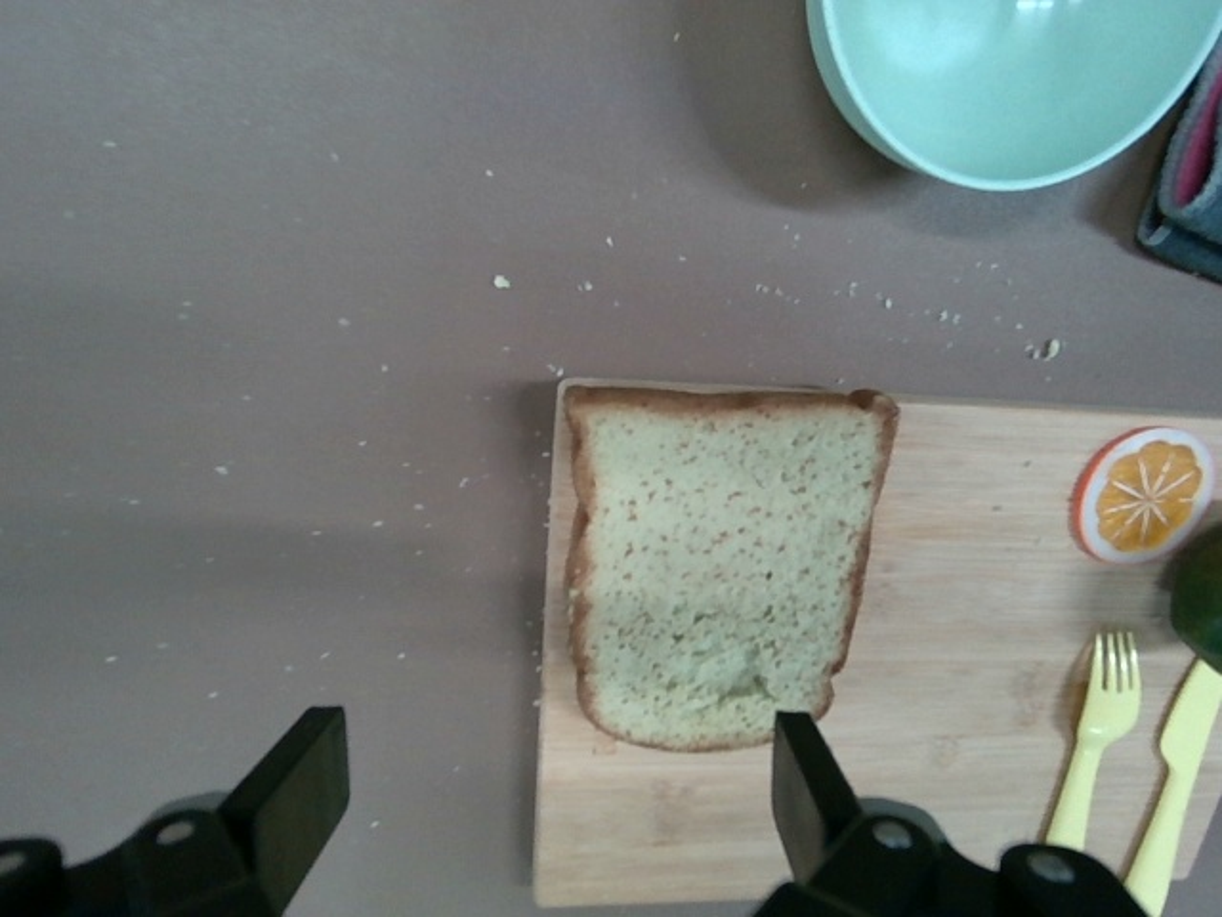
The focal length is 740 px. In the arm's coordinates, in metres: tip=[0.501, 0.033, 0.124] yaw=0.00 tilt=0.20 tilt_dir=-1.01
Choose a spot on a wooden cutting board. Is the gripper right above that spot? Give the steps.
Wooden cutting board: pixel (961, 686)
Going straight down, the gripper lands at: (549, 532)
Error right in the picture ≈ 0.173 m
Error up in the picture ≈ -0.079 m
Picture right, in the arm's axes = (cos(yaw), sin(yaw)) = (cos(0.00), sin(0.00)) = (1.000, 0.000)
Picture up, in the arm's axes = (-sin(yaw), cos(yaw)) = (0.000, 1.000)
Move = error right * picture right + error up * picture up = 0.173 * (1.000, 0.000) + (-0.079) * (0.000, 1.000) = (0.173, -0.079) m
Target = tip + move = (0.501, 0.033) + (0.173, -0.079) = (0.674, -0.046) m
Length of the move = sqrt(0.173^2 + (-0.079)^2) = 0.190 m
Lined up (within 0.02 m)? 0.190 >= 0.02, so no
